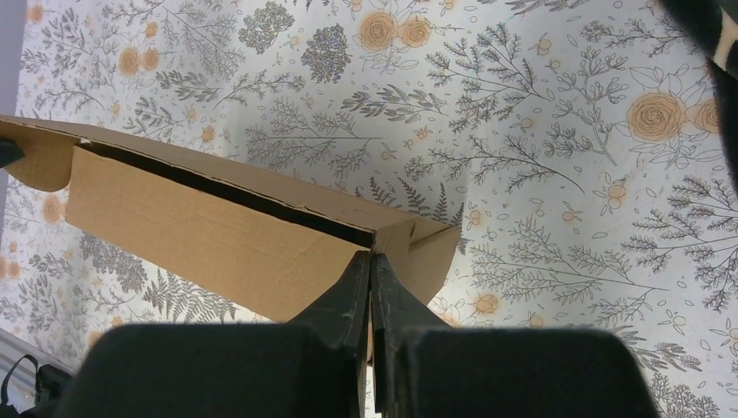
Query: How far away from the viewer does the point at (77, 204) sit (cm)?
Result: 27.0 cm
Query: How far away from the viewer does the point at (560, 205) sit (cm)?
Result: 32.8 cm
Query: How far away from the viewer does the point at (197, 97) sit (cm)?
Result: 46.8 cm
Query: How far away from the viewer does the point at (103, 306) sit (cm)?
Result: 53.6 cm
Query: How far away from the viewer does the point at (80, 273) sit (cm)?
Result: 55.3 cm
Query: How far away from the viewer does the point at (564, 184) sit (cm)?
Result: 32.7 cm
